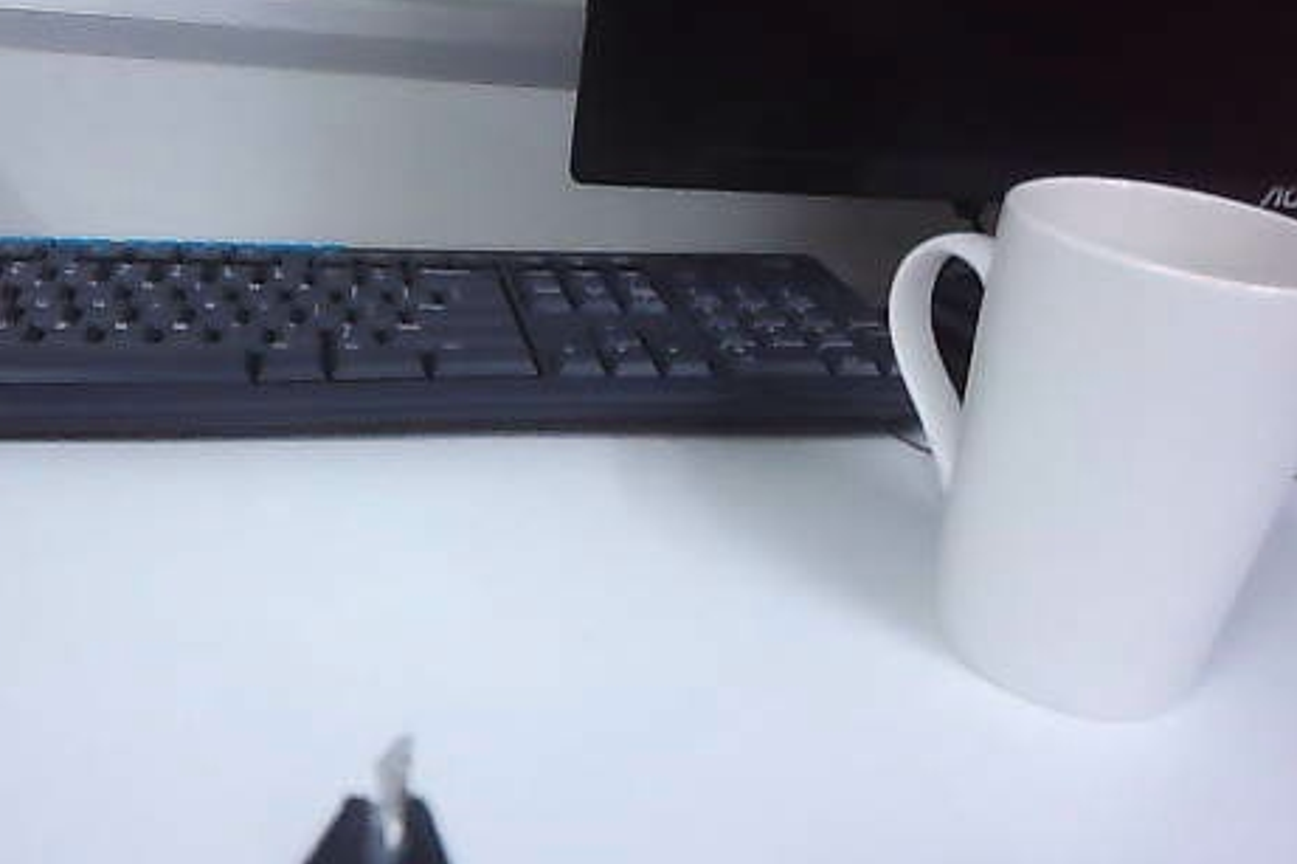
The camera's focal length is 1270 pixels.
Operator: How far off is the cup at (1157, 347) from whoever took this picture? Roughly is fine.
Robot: 29 centimeters.
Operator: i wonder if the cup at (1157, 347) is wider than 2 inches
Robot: Yes.
